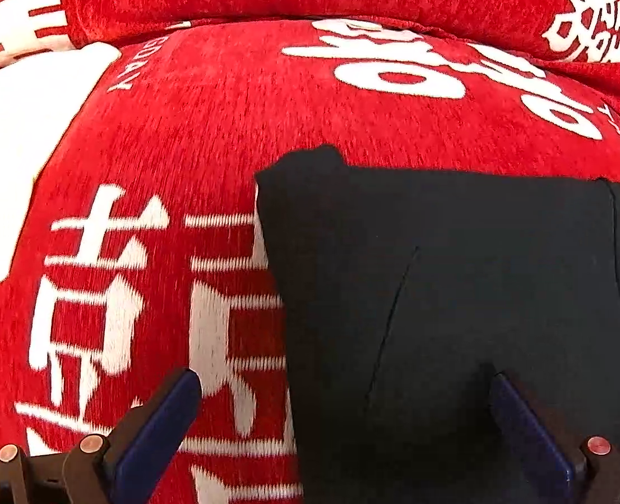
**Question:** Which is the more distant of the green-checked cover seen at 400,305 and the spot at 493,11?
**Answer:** I can't see the green-checked cover here.

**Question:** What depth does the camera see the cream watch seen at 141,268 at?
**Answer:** I don't see the cream watch anywhere in the frame.

